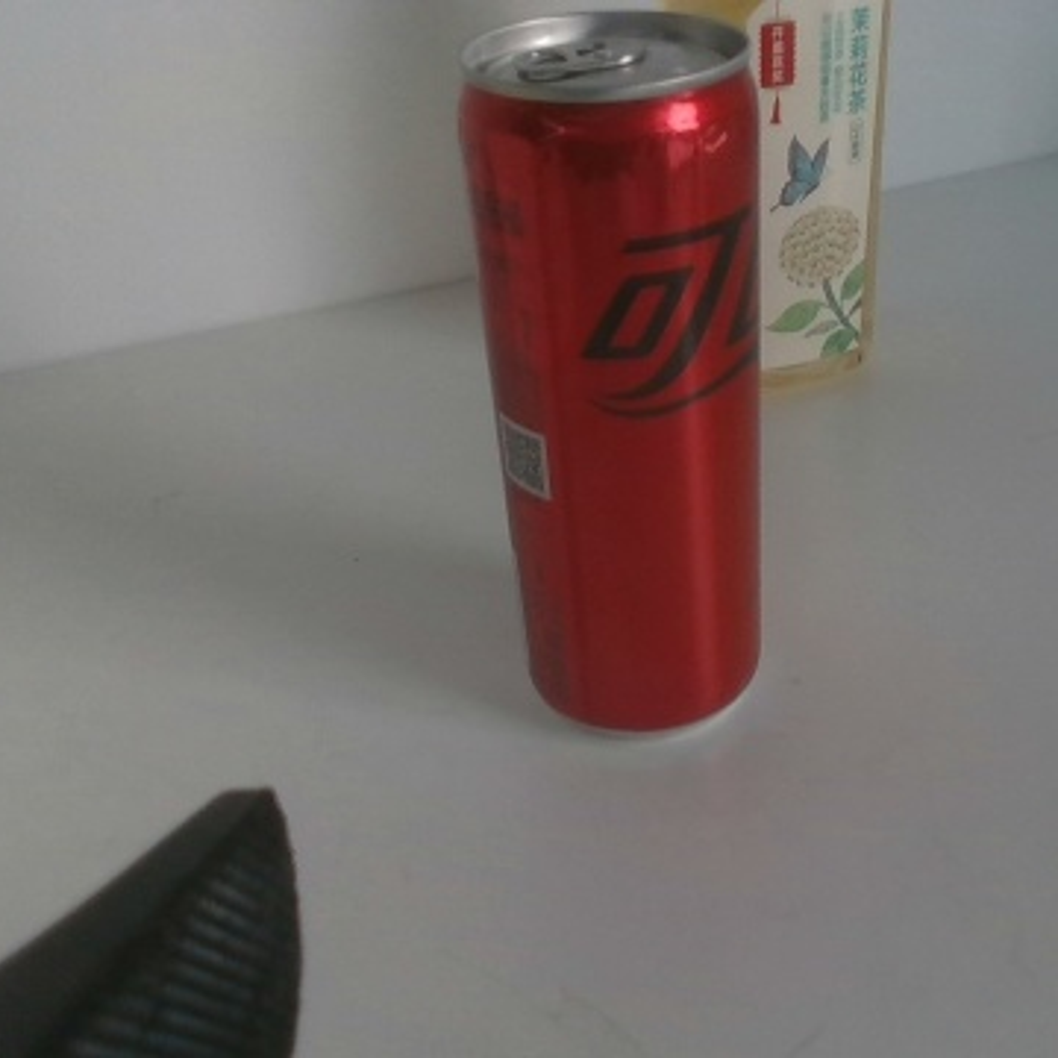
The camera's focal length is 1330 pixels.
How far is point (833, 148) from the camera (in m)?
0.398
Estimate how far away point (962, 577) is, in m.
0.357
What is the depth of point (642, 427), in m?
0.257
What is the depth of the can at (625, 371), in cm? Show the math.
Physical size ≈ 5.4 cm
Edge pixels: (493, 374), (760, 369)
Size in pixels = √((760 − 493)² + (374 − 369)²) = 267 px
Depth = focal length × physical size / size in pixels = 1330 × 5.4 / 267 = 26.9 cm
